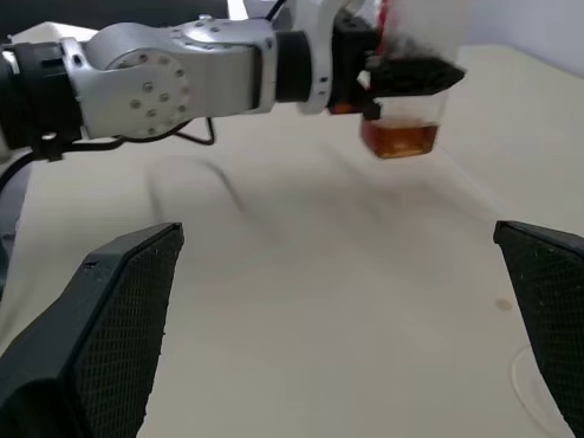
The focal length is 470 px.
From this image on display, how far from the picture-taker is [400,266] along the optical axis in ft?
0.976

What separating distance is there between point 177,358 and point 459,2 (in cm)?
26.2

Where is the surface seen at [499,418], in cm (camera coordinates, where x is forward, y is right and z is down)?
(21.3, 9.5, 9.1)

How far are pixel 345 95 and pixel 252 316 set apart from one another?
0.155 meters

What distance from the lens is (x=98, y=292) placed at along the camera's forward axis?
6.9 cm

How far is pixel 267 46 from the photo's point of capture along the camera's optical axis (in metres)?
0.269

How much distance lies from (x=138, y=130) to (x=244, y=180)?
119 millimetres

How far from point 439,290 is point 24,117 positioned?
0.832ft

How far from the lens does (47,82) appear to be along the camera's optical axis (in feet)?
0.776

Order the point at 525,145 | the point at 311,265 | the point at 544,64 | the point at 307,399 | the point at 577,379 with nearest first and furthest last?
1. the point at 577,379
2. the point at 307,399
3. the point at 311,265
4. the point at 525,145
5. the point at 544,64

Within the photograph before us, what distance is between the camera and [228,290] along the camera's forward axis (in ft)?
0.891

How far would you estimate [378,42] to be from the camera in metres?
0.290

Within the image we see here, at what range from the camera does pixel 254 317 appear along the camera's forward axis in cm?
25.6

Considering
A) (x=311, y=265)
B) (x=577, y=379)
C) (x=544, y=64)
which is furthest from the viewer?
(x=544, y=64)

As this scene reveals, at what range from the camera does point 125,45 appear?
24.3cm

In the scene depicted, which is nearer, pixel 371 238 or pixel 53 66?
pixel 53 66

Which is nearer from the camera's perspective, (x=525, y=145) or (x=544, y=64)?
(x=525, y=145)

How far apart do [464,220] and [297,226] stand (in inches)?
4.91

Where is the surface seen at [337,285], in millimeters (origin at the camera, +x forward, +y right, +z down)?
(281, 28, 40)

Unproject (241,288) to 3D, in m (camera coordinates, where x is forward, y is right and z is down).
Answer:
(0.274, -0.029, 0.040)

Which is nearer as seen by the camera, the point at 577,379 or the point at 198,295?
the point at 577,379

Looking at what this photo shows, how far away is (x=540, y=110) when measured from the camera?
0.541 metres
